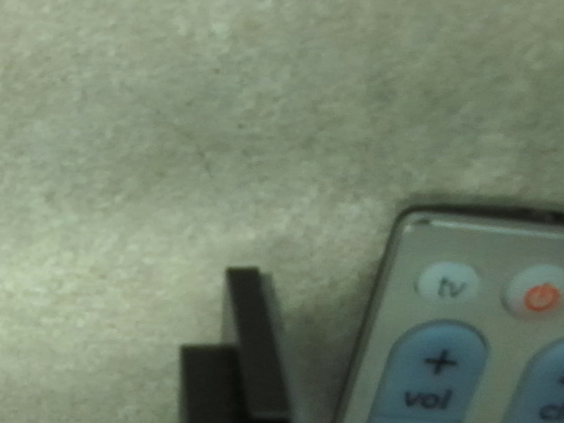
> In this picture, how far from the camera is the remote control seen at <523, 364>, in meters?
Depth: 0.163m.
> I'd like the distance from the camera to point <189, 78>. (Unit: meters)
Close to 0.150m.
> From where this photo was taken, how far away is point <258, 308>, in meters?
Roughly 0.133m.
> How far is the remote control seen at <523, 364> located from point <250, 85>, in meters?
It's about 0.064m.
> Can you tell if point <250, 85> is closer to the camera than point <275, 282>? True or false?
True
> Give me the range from the camera to point <70, 220>. (Unit: meters)
Maybe 0.164m.
